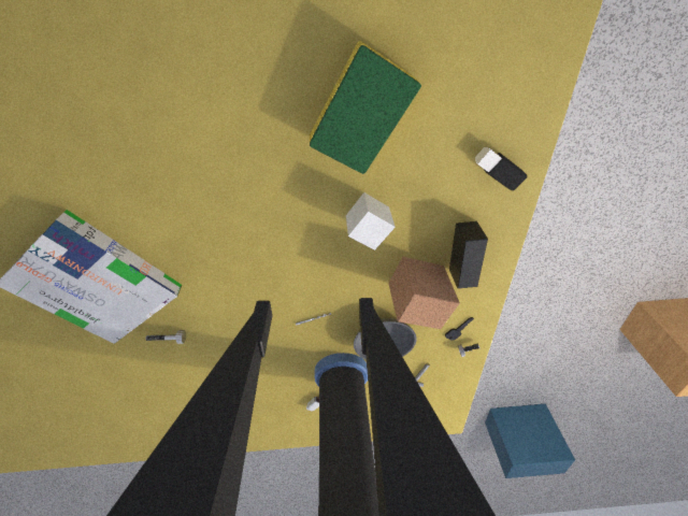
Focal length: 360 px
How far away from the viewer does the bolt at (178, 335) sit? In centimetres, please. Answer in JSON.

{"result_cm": 52.0}

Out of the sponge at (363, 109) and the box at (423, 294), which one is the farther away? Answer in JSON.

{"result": "box"}

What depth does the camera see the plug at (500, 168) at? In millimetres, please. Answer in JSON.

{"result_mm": 385}

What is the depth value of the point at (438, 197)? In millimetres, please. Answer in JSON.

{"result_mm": 421}

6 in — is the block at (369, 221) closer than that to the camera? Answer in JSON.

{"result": false}

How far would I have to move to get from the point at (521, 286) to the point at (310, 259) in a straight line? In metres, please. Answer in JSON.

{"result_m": 1.636}

